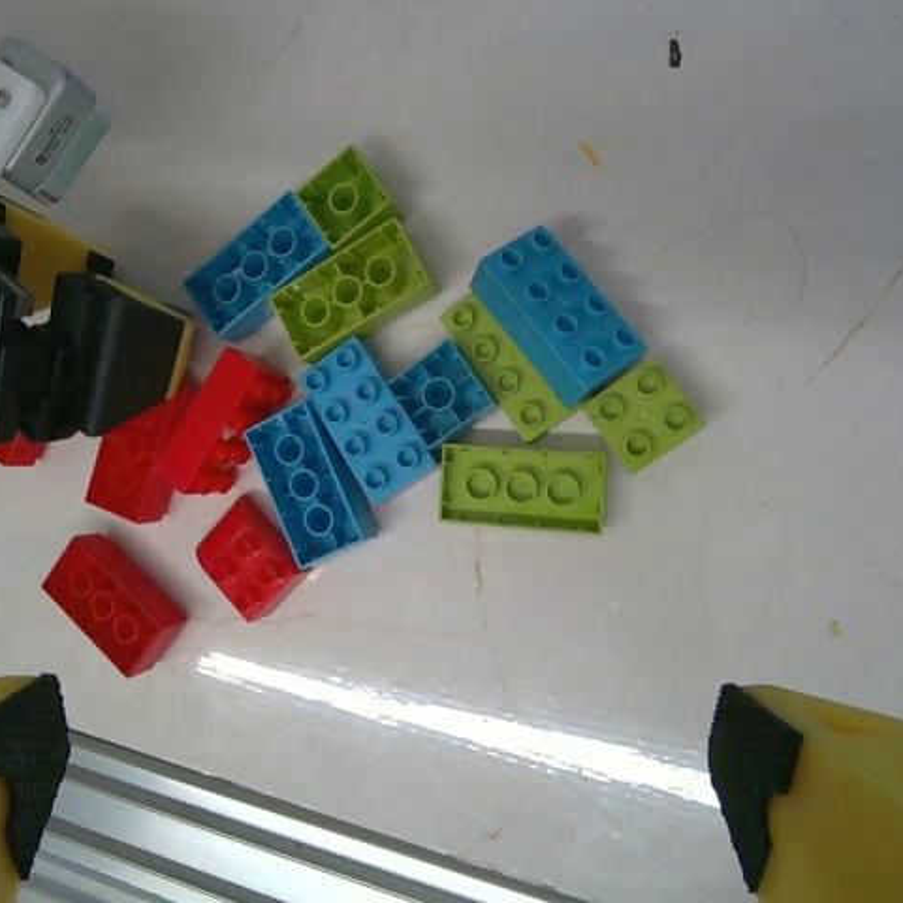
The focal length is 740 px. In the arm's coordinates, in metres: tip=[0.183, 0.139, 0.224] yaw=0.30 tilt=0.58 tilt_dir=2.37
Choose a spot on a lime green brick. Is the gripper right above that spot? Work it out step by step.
Lime green brick: pixel (371, 281)
Going straight down, the gripper lands at: (547, 555)
Error right in the image ≈ -0.067 m
Error up in the image ≈ 0.111 m
Image right, in the arm's axes = (cos(yaw), sin(yaw)) = (cos(0.30), sin(0.30)) = (0.955, 0.296)
Image up, in the arm's axes = (-sin(yaw), cos(yaw)) = (-0.296, 0.955)
Move = error right × image right + error up × image up = -0.067 × (0.955, 0.296) + 0.111 × (-0.296, 0.955) = (-0.097, 0.086) m
New position = tip + move = (0.183, 0.139) + (-0.097, 0.086) = (0.086, 0.225) m
Distance to move = √((-0.097)² + 0.086²) = 0.130 m
Lined up (within 0.02 m)? 0.130 ≥ 0.02, so no
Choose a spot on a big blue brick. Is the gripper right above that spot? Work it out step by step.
Big blue brick: pixel (529, 283)
Going straight down, the gripper lands at: (547, 555)
Error right in the image ≈ -0.002 m
Error up in the image ≈ 0.102 m
Image right, in the arm's axes = (cos(yaw), sin(yaw)) = (cos(0.30), sin(0.30)) = (0.955, 0.296)
Image up, in the arm's axes = (-sin(yaw), cos(yaw)) = (-0.296, 0.955)
Move = error right × image right + error up × image up = -0.002 × (0.955, 0.296) + 0.102 × (-0.296, 0.955) = (-0.032, 0.097) m
New position = tip + move = (0.183, 0.139) + (-0.032, 0.097) = (0.151, 0.236) m
Distance to move = √((-0.032)² + 0.097²) = 0.102 m
Lined up (within 0.02 m)? 0.102 ≥ 0.02, so no
